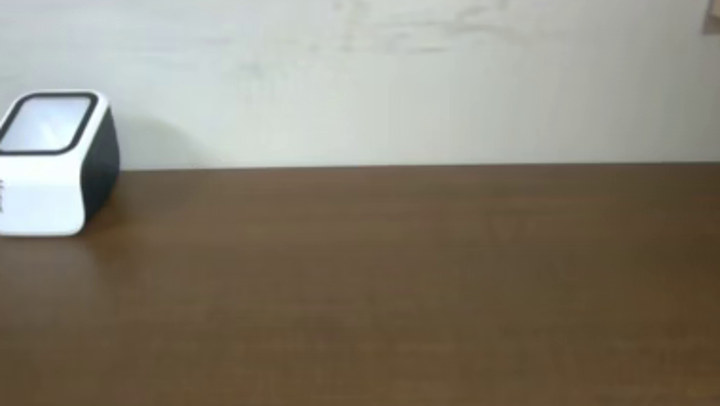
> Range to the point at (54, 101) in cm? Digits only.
54.8
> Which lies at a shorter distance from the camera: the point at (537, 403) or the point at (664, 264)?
point at (537, 403)
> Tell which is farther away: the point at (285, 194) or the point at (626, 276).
point at (285, 194)
